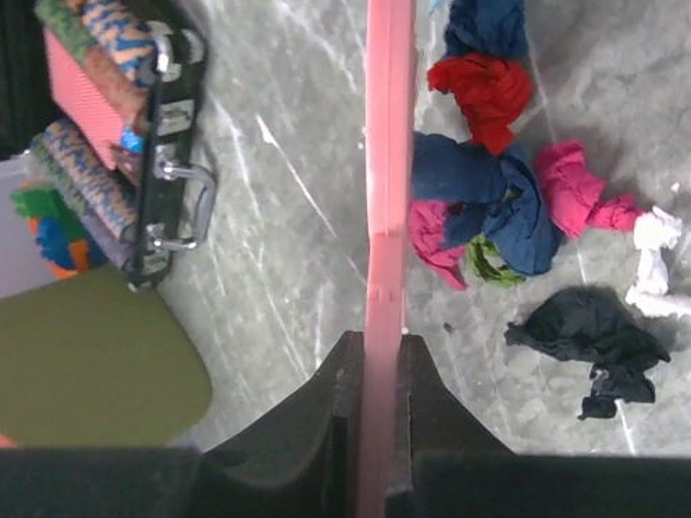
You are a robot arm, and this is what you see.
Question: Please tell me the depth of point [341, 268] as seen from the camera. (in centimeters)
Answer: Approximately 41.6cm.

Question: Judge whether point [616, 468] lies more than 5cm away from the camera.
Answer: No

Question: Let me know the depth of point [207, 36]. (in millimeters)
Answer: 426mm.

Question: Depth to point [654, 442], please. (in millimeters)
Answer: I'd say 281mm.

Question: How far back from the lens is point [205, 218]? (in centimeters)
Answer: The camera is 52.4cm from point [205, 218].

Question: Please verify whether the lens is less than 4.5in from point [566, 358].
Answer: No

